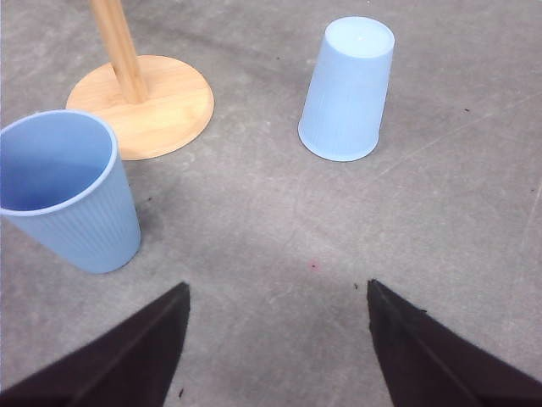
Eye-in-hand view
nearer to lens (the surface at (412, 175) / the surface at (358, 315)):
the surface at (358, 315)
distance the surface at (412, 175) to the surface at (358, 315):
15.2 cm
deeper object, the surface at (59, 115) vs the surface at (239, 122):
the surface at (239, 122)
depth of the surface at (262, 24):
50.5 cm
